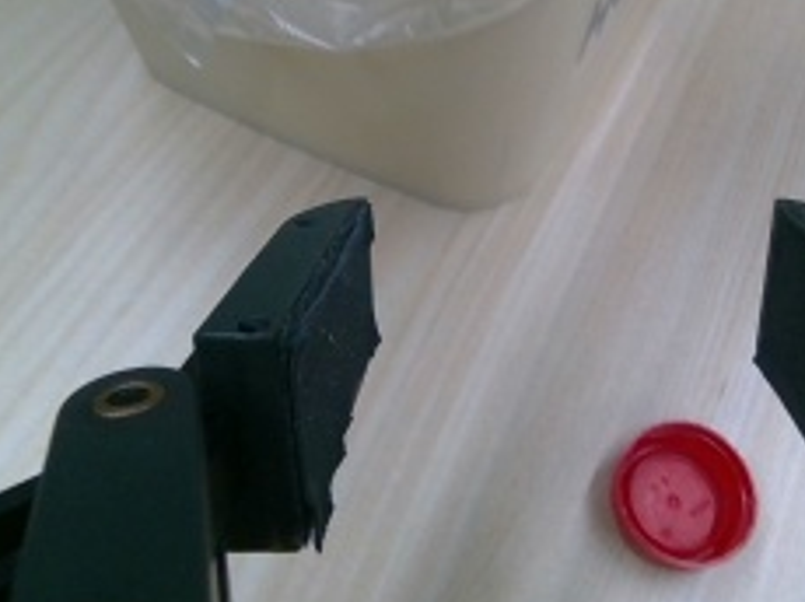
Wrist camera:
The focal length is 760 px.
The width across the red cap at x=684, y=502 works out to 0.03 m.
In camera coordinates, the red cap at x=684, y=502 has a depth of 0.18 m.
